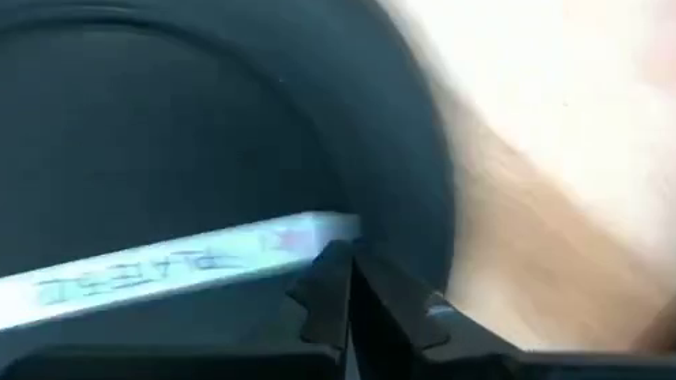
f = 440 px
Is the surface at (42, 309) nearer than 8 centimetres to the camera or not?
no

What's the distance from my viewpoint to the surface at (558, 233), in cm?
about 15.1 centimetres

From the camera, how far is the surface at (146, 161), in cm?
about 11.7 centimetres

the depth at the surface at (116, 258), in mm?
about 121 millimetres

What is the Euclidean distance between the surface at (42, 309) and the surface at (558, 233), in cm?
about 16.1 centimetres

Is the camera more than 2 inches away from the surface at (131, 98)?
yes

